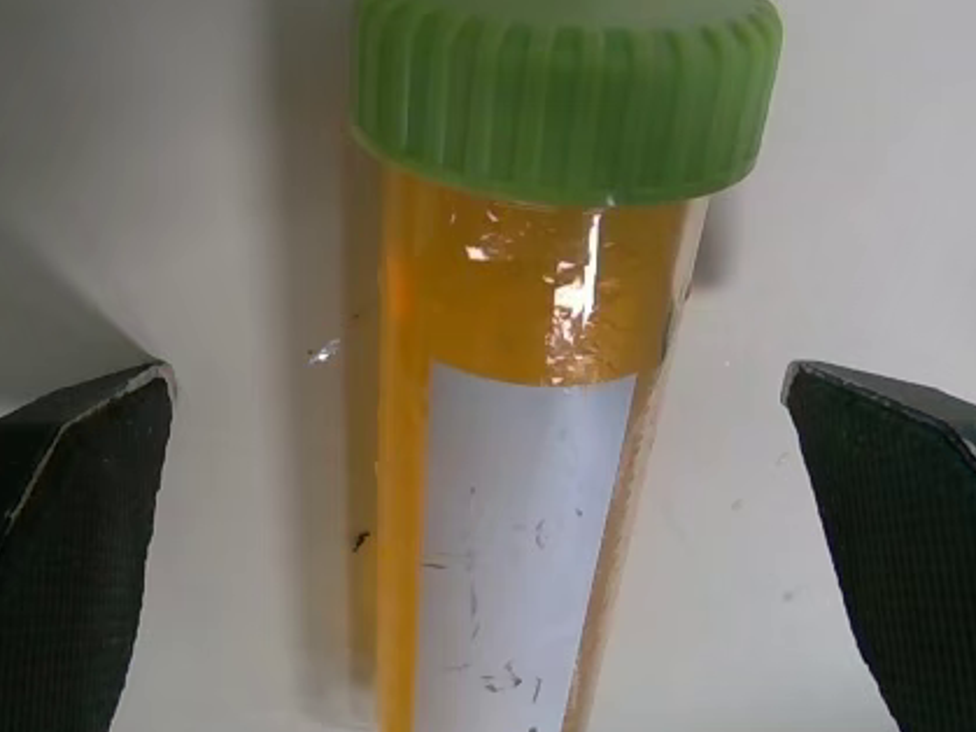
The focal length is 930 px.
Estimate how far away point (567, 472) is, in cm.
8.9
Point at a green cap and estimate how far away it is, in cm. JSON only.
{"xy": [532, 78], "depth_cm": 6.8}
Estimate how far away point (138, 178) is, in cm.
9.7
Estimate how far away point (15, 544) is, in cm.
6.5
